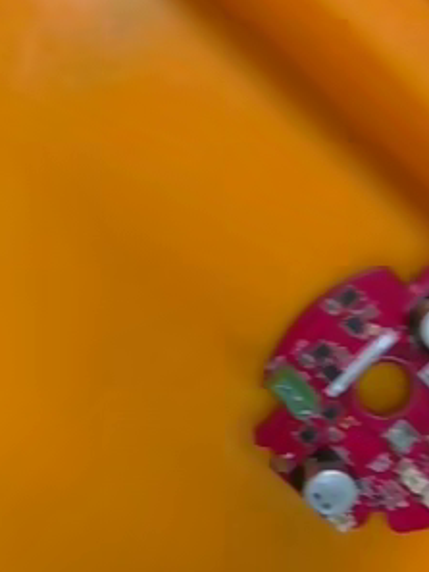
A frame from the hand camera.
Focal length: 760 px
How far is pixel (85, 87) from pixel (16, 363) (cm)?
8.7
How far is pixel (70, 207) from pixel (91, 139) (cm)?
2.1
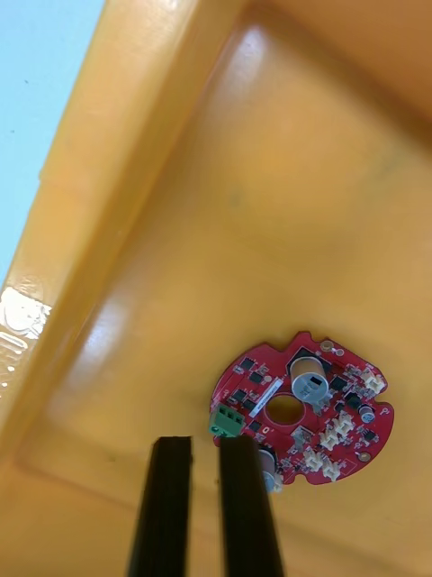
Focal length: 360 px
How far is pixel (193, 120) from the round red circuit board at (337, 424) (cm)?
15.4
How far is pixel (384, 431) from pixel (119, 428) (cm)?
14.3
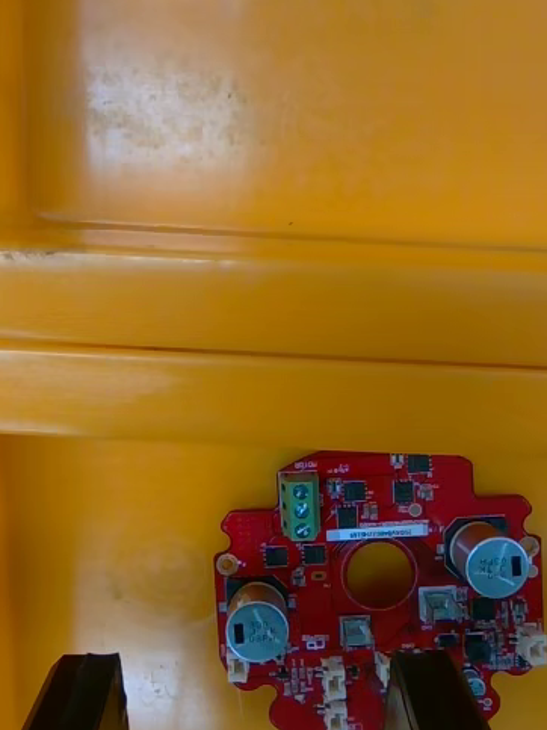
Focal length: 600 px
How far is the bin wall at (277, 331) from the red board at (309, 594) (cm)?
9.8
How far is pixel (209, 439) from pixel (111, 218) (cm)?
8.0
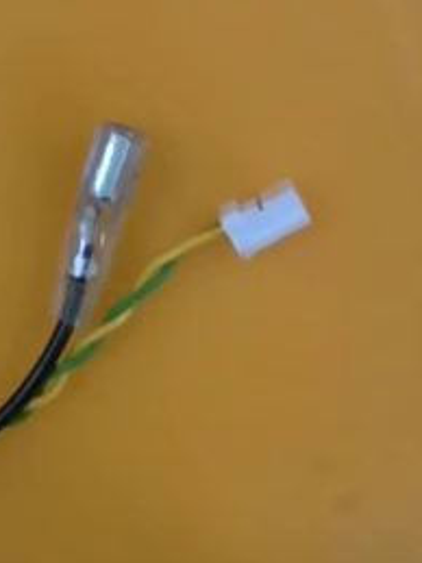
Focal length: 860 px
How far is pixel (166, 553) from pixel (268, 381) (cm)?
2.5
How far is pixel (231, 511) from pixel (88, 138) (cm)?
4.8
